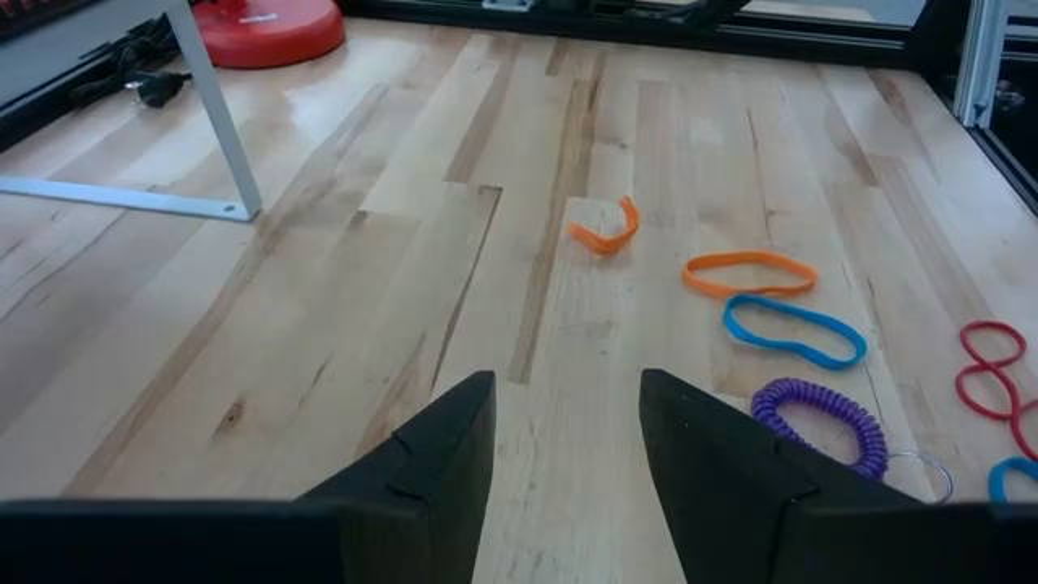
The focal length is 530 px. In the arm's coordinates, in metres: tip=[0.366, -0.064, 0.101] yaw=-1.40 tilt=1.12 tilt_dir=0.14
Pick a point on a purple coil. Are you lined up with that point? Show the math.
Purple coil: at (787, 390)
Where the gripper would land if it went straight down: (538, 569)
Offset right in the picture ~ 0.120 m
Offset up in the picture ~ 0.078 m
Picture right, in the arm's axes = (cos(yaw), sin(yaw)) = (cos(-1.40), sin(-1.40)) = (0.170, -0.985)
Picture up, in the arm's axes = (-sin(yaw), cos(yaw)) = (0.985, 0.170)
Move = offset right * picture right + offset up * picture up = 0.120 * (0.170, -0.985) + 0.078 * (0.985, 0.170) = (0.097, -0.105) m
Target = tip + move = (0.366, -0.064) + (0.097, -0.105) = (0.463, -0.169) m
Length of the move = sqrt(0.097**2 + (-0.105)**2) = 0.143 m
Lined up (within 0.02 m)? 0.143 >= 0.02, so no
